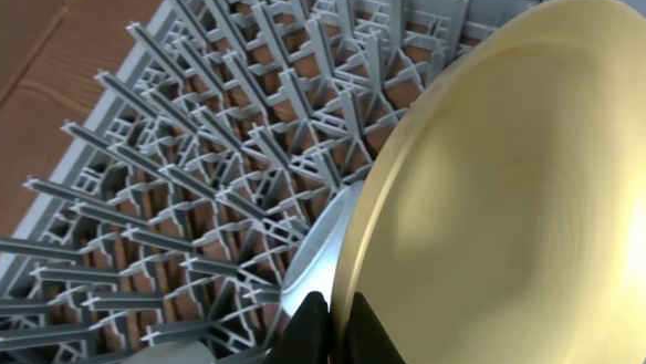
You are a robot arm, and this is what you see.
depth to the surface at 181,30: 416 millimeters
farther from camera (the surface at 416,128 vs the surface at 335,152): the surface at 335,152
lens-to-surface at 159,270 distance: 335 millimeters
